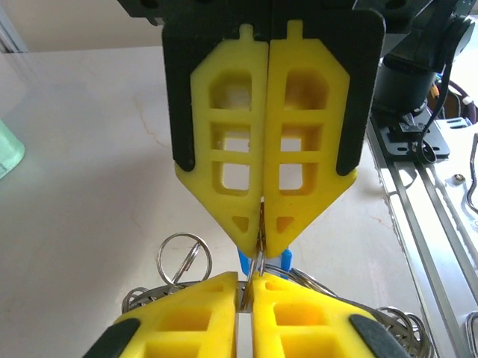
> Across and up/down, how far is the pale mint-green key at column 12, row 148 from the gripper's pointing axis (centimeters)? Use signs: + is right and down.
(-29.2, 5.4)
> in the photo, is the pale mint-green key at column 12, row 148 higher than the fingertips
yes
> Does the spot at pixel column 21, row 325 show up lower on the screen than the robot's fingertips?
yes
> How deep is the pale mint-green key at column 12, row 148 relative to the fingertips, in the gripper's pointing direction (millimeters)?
278
